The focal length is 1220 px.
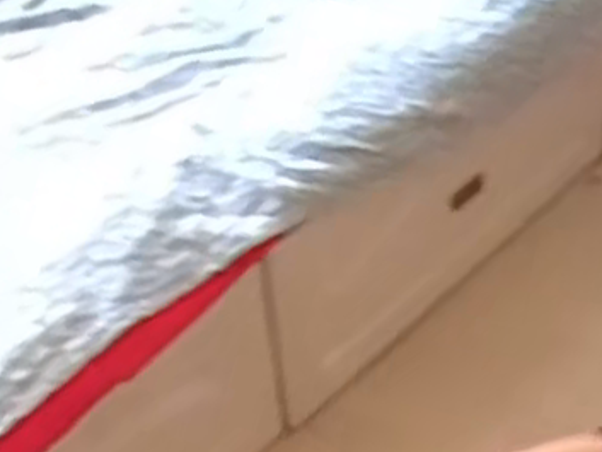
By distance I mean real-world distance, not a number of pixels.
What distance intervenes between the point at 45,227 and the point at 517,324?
69.0 centimetres

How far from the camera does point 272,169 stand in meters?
1.43

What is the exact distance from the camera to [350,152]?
1.46 metres

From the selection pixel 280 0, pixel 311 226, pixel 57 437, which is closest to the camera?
pixel 57 437

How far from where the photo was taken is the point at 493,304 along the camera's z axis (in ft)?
5.55

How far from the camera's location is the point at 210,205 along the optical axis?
139.6cm

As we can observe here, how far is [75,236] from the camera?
134.1 centimetres

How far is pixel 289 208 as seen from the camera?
1404 millimetres

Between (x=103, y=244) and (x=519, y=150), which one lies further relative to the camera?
(x=519, y=150)

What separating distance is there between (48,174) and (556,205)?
733 millimetres

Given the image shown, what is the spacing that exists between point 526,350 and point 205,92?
581 millimetres

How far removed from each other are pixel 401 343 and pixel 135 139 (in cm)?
46.4

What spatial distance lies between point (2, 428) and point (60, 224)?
10.01 inches

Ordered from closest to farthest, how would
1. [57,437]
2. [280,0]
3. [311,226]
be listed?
[57,437]
[311,226]
[280,0]

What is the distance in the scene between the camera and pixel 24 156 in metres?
1.45

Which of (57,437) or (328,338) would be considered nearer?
(57,437)

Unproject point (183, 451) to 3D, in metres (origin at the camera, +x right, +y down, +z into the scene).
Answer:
(-0.135, 0.258, 1.427)

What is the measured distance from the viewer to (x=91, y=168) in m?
1.43

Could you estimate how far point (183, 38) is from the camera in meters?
1.60

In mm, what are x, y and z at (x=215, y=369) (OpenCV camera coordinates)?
(-98, 165, 1425)

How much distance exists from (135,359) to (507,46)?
65.0cm

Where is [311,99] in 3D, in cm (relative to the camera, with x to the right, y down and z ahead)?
(1.3, -15.5, 149.5)

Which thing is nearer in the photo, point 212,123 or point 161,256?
point 161,256
